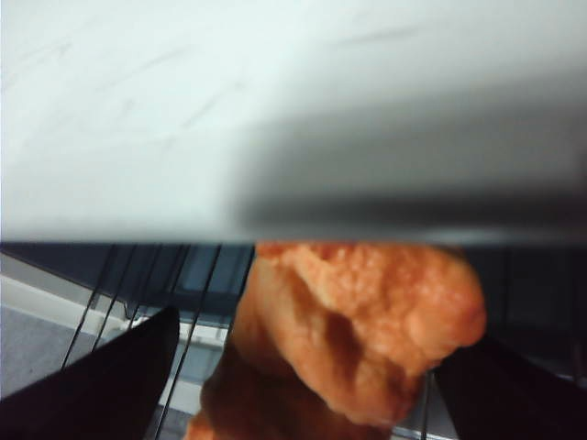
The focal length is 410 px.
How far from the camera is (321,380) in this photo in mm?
83

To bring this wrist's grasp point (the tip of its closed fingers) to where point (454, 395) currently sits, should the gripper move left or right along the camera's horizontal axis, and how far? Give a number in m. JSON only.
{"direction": "right", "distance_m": 0.037}

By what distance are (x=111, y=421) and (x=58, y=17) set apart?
84 mm

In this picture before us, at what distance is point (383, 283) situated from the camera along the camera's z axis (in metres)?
0.081

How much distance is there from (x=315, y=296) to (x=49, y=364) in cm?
37.4

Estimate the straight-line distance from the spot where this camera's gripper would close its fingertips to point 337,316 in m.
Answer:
0.042

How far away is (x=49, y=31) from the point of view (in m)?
0.083

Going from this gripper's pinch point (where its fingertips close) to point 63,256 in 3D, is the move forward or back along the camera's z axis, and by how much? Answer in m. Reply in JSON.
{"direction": "forward", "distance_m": 0.118}

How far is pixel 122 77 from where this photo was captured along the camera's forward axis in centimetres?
5.9

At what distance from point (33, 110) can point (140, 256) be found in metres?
0.228

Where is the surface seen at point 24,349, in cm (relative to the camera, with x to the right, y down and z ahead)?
(-26.2, 12.4, 39.3)

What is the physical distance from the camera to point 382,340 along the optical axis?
0.272 feet

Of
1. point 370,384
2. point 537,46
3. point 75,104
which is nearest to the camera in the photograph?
point 537,46

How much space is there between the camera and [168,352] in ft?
0.374

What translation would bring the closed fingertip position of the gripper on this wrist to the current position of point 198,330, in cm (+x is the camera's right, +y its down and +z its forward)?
(-6.2, 3.7, 12.3)

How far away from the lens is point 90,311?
0.844 feet

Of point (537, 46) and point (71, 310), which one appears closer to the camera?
point (537, 46)

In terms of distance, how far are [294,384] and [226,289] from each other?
0.618 feet

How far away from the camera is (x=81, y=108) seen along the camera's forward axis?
0.198 feet

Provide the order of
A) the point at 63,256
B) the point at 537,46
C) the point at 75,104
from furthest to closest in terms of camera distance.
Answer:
1. the point at 63,256
2. the point at 75,104
3. the point at 537,46

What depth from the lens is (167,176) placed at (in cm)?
4.6

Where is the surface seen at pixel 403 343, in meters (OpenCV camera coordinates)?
(0.020, 0.025, 0.082)

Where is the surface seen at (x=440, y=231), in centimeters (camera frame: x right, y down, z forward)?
(1.3, 0.1, 3.9)

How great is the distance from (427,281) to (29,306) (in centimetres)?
24.8

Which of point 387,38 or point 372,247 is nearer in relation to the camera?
point 387,38

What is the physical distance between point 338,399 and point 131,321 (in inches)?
8.83

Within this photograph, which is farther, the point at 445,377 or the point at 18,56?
the point at 445,377
